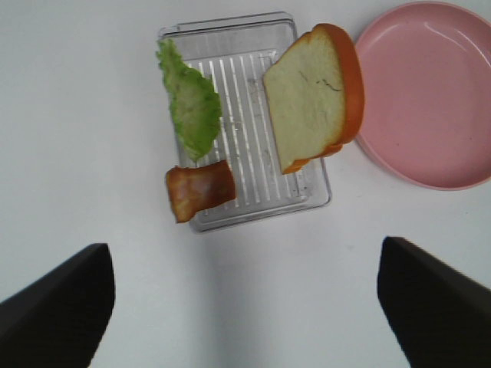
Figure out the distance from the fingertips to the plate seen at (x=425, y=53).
around 41.5 cm

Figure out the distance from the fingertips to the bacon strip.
around 26.1 cm

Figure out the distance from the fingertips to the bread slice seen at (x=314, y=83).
around 22.3 cm

